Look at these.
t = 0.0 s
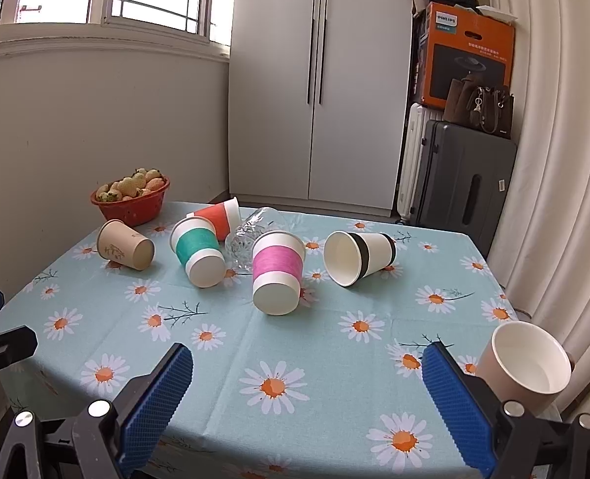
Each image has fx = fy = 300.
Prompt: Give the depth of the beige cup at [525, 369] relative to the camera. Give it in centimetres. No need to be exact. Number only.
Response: 22

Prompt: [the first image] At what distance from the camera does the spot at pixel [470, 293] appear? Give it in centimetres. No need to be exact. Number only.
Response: 40

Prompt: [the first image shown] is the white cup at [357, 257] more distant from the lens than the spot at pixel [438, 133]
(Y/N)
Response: N.

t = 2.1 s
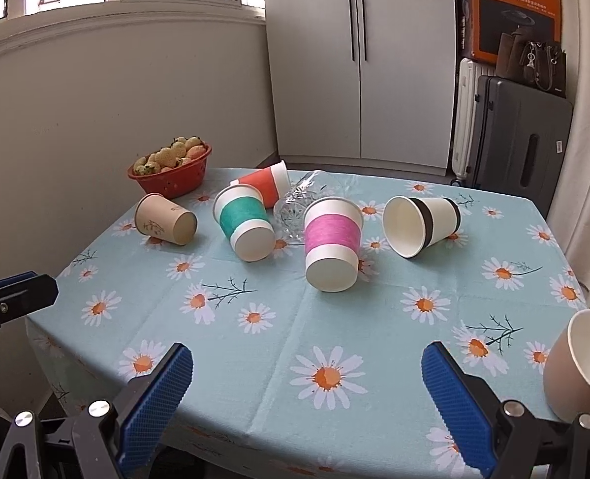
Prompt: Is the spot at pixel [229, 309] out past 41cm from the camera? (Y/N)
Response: N.

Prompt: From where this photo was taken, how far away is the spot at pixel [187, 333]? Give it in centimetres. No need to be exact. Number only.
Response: 30

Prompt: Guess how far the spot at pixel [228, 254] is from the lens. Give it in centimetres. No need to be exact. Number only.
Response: 41

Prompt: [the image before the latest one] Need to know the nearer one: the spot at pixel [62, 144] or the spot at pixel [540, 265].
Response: spot at pixel [62, 144]

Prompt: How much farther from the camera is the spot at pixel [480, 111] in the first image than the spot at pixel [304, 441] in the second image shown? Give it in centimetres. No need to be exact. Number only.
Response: 78

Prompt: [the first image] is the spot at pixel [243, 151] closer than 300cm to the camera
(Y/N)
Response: Y.

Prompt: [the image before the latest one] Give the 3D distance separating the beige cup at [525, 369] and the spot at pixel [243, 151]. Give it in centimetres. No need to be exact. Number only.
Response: 176

